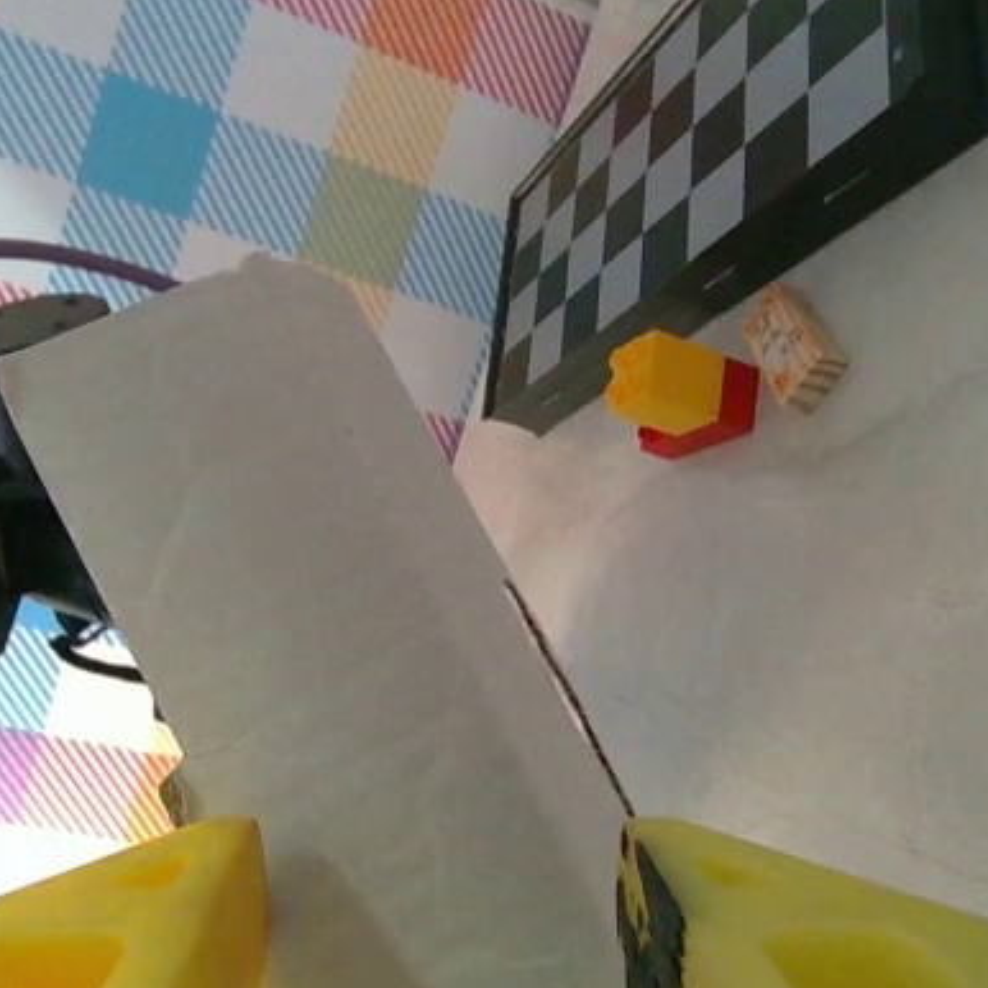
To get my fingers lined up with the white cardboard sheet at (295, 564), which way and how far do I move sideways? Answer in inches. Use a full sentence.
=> Seen from the wrist camera, the white cardboard sheet at (295, 564) is offset from the fingertips by 0.6 inches to the left.
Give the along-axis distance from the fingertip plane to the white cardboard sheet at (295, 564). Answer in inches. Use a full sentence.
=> The fingertips would draw level with the white cardboard sheet at (295, 564) after a forward move of 0.9 inches.
